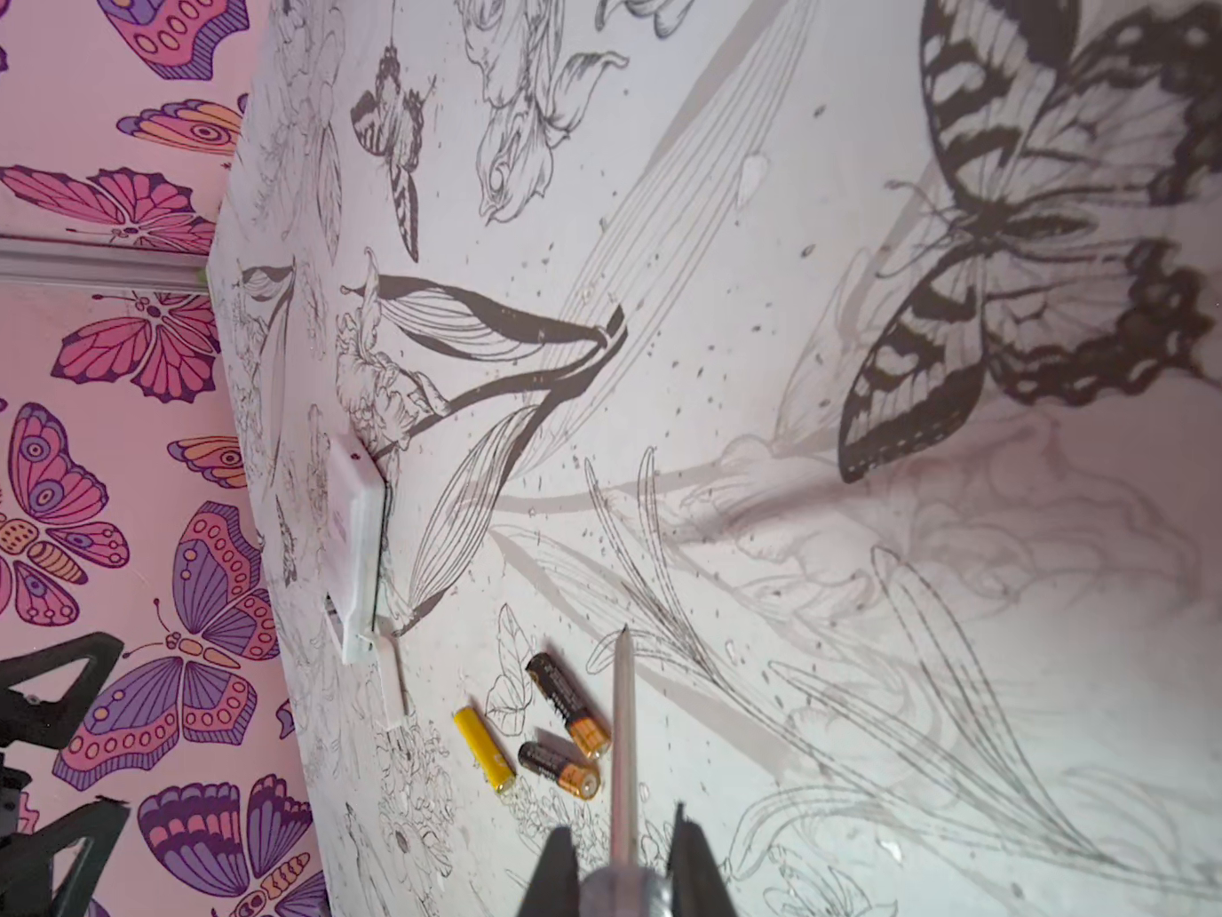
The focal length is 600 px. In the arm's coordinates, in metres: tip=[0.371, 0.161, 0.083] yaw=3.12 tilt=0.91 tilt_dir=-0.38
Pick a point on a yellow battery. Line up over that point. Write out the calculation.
Yellow battery: at (473, 729)
Spot straight below the gripper: (633, 849)
Offset right in the image ≈ -0.182 m
Offset up in the image ≈ -0.079 m, ignoring height (the point only appears above the landing spot because of the viewpoint)
Image right, in the arm's axes = (cos(yaw), sin(yaw)) = (cos(3.12), sin(3.12)) = (-1.000, 0.022)
Image up, in the arm's axes = (-sin(yaw), cos(yaw)) = (-0.022, -1.000)
Move = offset right · image right + offset up · image up = -0.182 · (-1.000, 0.022) + (-0.079) · (-0.022, -1.000) = (0.184, 0.075) m
Goal = tip + move = (0.371, 0.161) + (0.184, 0.075) = (0.555, 0.236) m
Distance to move = √(0.184² + 0.075²) = 0.199 m
Lined up before the move (within 0.02 m)? 0.199 ≥ 0.02, so no
